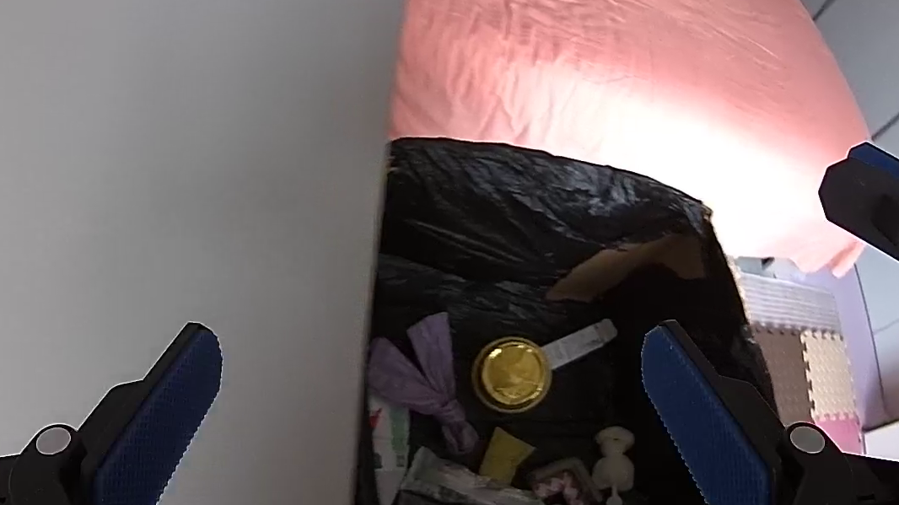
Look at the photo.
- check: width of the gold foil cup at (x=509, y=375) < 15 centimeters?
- Yes.
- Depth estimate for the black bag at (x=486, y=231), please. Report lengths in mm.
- 467 millimeters or so.
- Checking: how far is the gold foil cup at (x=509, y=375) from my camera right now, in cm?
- Depth: 48.6 centimeters.
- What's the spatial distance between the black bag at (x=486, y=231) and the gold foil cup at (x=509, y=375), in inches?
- The distance is about 5.8 inches.
